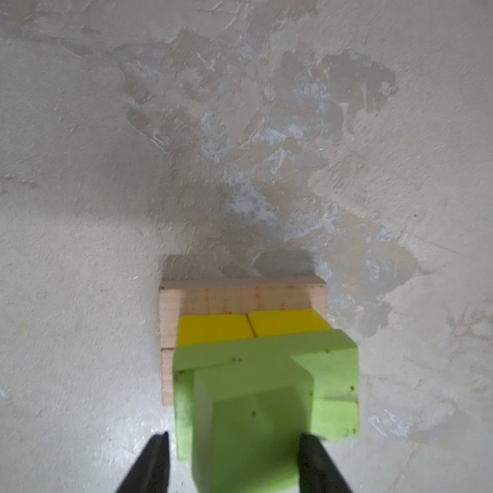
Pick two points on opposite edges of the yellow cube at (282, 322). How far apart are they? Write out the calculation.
Physical size: about 3.1 cm
Edge pixels: (250, 324), (326, 321)
Apparent size = sqrt((326 - 250)^2 + (324 - 321)^2) = 76 px
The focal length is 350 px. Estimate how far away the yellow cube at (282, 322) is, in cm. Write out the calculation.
Depth = focal length * physical size / apparent size = 350 * 3.1 / 76 = 14.3 cm
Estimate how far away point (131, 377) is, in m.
0.167
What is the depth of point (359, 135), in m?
0.170
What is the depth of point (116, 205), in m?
0.160
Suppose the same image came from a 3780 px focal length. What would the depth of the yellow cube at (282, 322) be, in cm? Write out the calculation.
Depth = focal length * physical size / apparent size = 3780 * 3.1 / 76 = 154.2 cm
